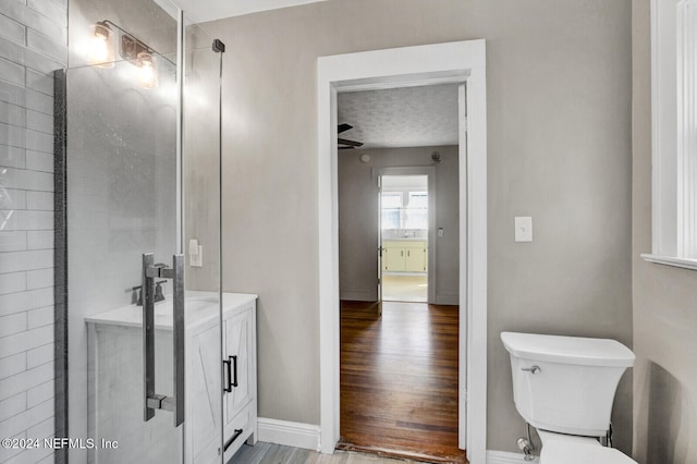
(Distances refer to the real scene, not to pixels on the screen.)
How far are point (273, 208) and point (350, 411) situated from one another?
1.49 metres

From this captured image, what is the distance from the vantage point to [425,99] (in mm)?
3498

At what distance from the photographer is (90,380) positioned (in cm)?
108

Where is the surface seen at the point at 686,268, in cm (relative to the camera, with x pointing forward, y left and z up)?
(124, -121, -13)

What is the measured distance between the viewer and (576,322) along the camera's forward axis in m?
1.69

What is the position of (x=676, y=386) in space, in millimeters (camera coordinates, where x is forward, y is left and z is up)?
(1298, -1228, -576)

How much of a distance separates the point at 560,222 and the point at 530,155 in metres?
0.36

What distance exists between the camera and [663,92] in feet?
4.52

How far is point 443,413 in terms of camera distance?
7.75 feet

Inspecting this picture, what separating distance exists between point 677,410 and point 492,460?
85 cm

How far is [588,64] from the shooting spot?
5.42 ft

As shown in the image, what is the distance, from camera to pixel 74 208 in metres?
1.07

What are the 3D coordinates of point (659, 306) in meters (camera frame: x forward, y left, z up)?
(1.42, -1.27, -0.31)

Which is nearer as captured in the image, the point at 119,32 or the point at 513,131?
the point at 119,32

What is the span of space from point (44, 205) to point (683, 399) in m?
2.28

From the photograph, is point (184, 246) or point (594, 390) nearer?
point (184, 246)

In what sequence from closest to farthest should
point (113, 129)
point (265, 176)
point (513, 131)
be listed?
point (113, 129)
point (513, 131)
point (265, 176)

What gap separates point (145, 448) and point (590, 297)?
1938 millimetres

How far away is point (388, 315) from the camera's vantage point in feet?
16.3

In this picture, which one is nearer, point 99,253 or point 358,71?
point 99,253

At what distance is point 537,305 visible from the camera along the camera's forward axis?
5.68ft

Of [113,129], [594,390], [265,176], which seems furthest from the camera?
[265,176]

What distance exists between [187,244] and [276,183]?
0.97 meters
